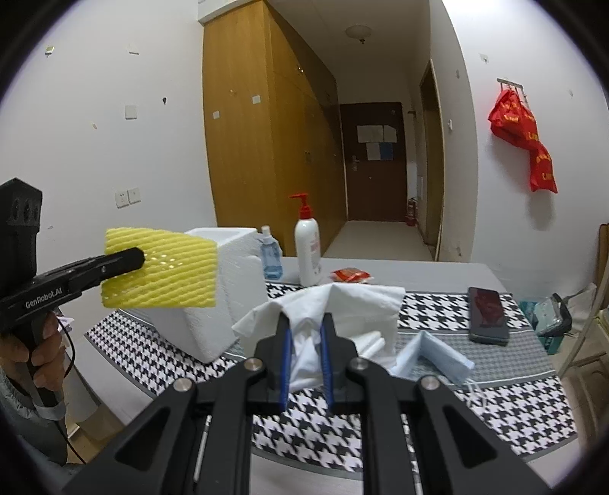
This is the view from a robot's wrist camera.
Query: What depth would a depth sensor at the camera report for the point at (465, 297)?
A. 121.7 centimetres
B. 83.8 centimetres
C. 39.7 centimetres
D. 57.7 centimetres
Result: C
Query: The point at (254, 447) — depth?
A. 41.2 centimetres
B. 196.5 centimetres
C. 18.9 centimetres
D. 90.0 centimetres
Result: C
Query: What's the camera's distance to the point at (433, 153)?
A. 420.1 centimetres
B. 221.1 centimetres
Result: B
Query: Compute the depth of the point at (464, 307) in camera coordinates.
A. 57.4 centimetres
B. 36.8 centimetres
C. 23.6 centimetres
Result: B
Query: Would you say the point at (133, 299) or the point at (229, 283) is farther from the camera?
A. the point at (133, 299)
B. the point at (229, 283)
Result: B
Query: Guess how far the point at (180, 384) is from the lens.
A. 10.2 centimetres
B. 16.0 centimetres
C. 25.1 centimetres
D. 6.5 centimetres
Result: D
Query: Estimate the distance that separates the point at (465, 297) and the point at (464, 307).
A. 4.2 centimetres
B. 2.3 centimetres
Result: A
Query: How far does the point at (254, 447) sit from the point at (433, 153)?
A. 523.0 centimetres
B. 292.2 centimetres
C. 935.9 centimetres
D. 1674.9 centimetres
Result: B
